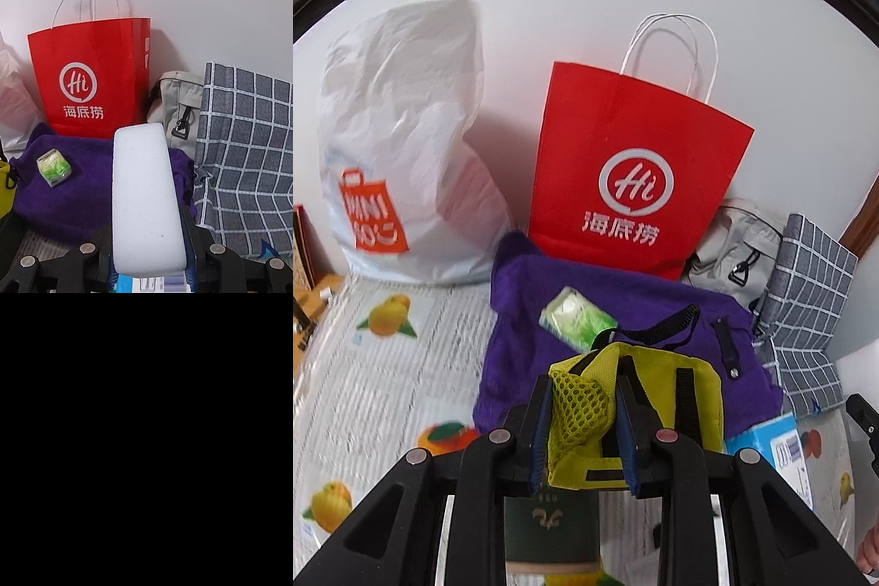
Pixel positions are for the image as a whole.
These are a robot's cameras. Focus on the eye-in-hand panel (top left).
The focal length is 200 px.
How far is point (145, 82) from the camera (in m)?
0.402
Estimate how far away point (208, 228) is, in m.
0.260
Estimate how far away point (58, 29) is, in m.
0.281
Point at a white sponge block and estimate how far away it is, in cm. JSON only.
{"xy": [145, 199], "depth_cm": 9.1}
